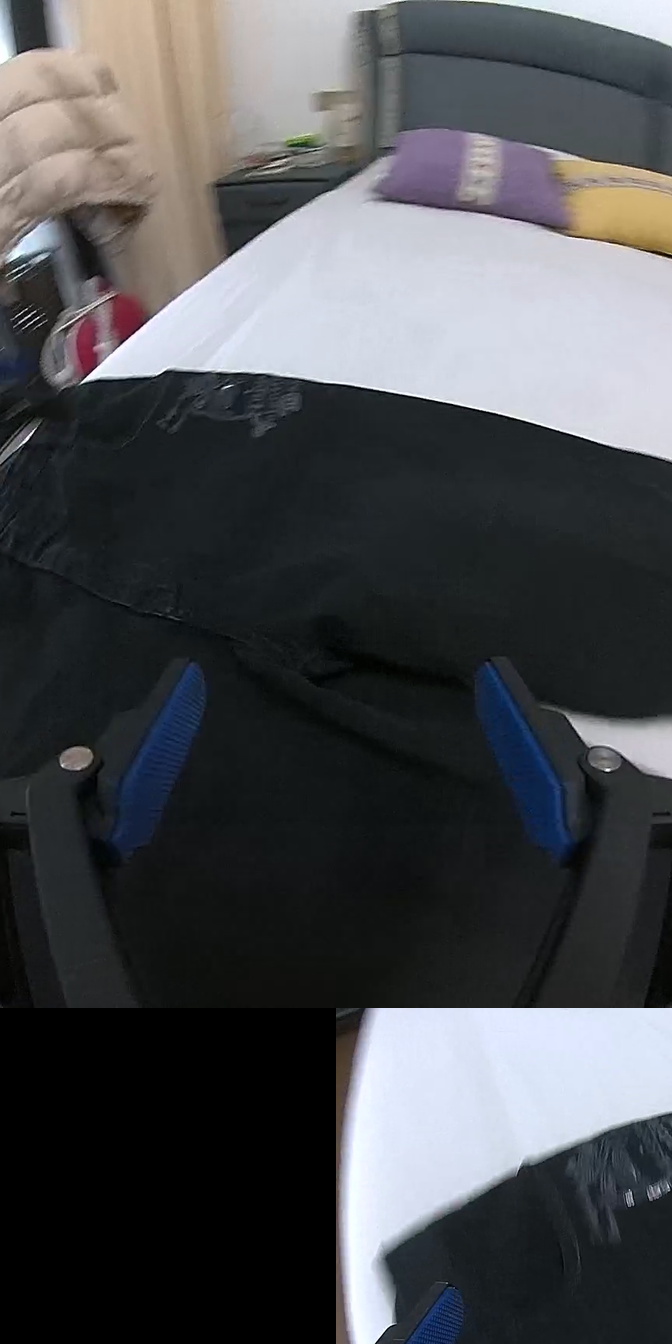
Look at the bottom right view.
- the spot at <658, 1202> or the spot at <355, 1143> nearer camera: the spot at <658, 1202>
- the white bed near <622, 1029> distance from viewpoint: 11.9 inches
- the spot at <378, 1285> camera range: 7.9 inches
